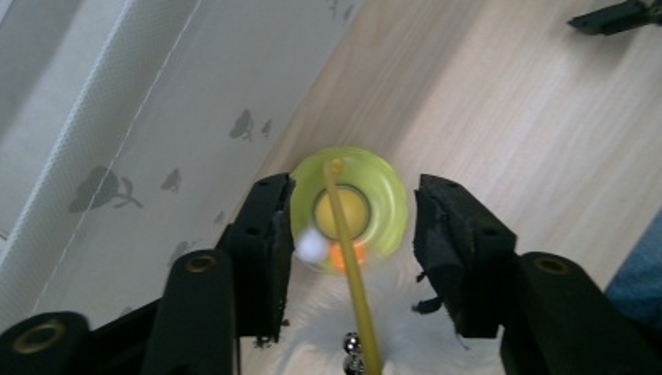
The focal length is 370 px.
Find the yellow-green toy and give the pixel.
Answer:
(350, 210)

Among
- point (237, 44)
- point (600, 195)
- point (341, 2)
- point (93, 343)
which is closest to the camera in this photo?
point (93, 343)

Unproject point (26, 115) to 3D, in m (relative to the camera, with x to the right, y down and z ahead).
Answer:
(-0.268, -0.063, 0.312)

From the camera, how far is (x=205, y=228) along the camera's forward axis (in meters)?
0.25

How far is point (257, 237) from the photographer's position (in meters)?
0.07

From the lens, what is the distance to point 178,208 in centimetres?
19.2

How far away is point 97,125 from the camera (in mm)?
110

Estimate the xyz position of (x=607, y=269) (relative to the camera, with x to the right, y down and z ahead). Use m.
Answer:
(0.204, 0.061, 0.274)

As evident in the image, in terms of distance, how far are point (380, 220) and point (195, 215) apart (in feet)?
0.38

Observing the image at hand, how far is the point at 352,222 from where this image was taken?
23.8cm

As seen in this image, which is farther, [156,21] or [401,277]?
[401,277]

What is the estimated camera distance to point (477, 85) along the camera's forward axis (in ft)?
0.92

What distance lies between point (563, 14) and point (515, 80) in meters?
0.06

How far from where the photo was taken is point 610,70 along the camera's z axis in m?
0.27

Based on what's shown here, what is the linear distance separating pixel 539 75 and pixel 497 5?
0.06 meters

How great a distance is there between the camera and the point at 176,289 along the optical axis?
0.06m

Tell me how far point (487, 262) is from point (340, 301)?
233 mm

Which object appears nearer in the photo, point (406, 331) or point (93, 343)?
point (93, 343)
